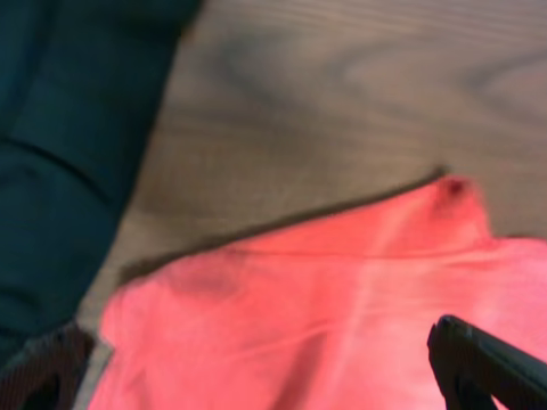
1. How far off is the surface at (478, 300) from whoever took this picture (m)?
The camera is 0.263 m from the surface at (478, 300).
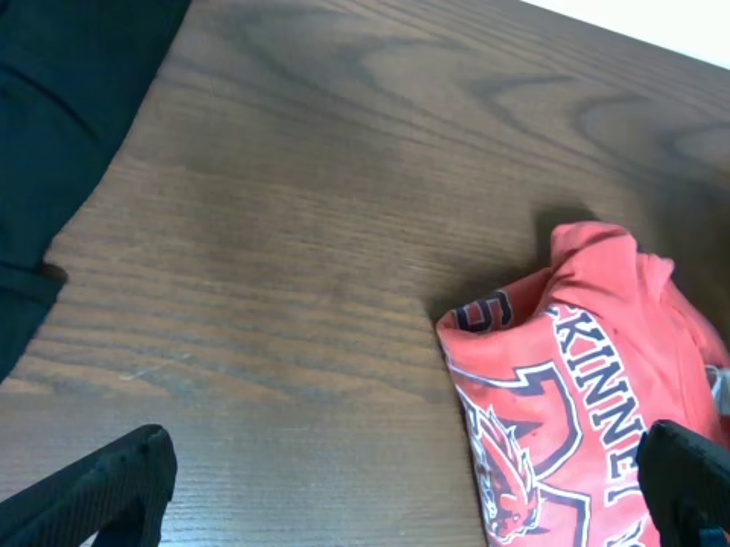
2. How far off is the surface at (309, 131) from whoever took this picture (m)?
The camera is 0.356 m from the surface at (309, 131).
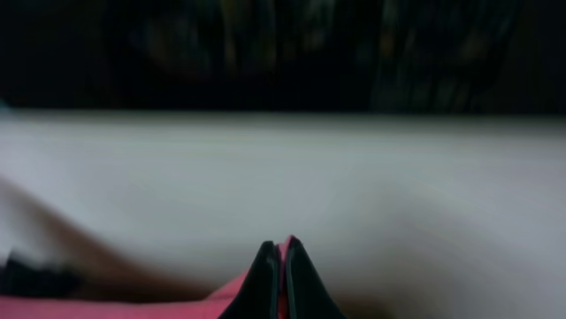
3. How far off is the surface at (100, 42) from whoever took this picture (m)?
The camera is 0.367 m from the surface at (100, 42).
